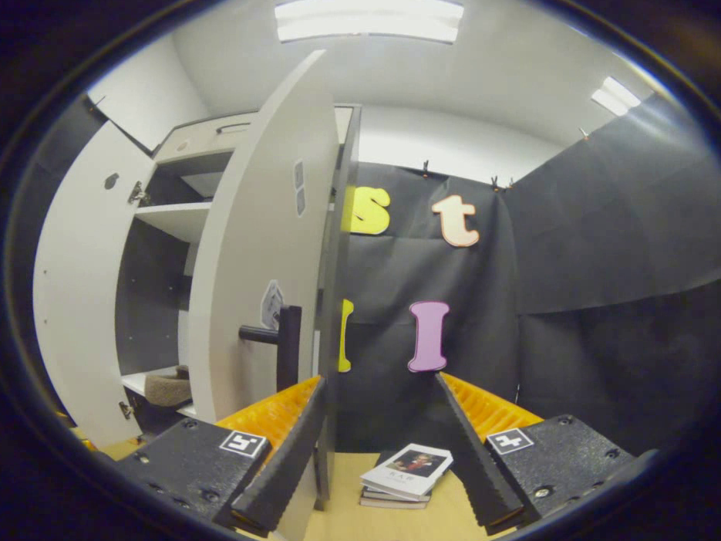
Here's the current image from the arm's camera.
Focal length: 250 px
[request] How far does the camera sit from the spot at [234, 127]? Roughly is fine. Reply in plain English.
[reply] I'd estimate 42 cm.
[request] For this image, is the camera closer to the spot at [513, 326] or not, when compared with the spot at [351, 165]? (yes/no)
[reply] No.
[request] the spot at [166, 273] vs the spot at [443, 330], which is further away
Reply in plain English.
[reply] The spot at [443, 330] is more distant.
[request] Please report the distance between the lens and the spot at [541, 403]. Roughly is fine. Reply in plain English.
[reply] Close to 62 cm.
[request] Tell me the distance between the spot at [513, 326] and the spot at [234, 127]. Roughly is fine. Reply in plain English.
[reply] I'd say 116 cm.
[request] Distance of the spot at [353, 296] from the lens? Roughly is fine. Reply in plain English.
[reply] The camera is 85 cm from the spot at [353, 296].
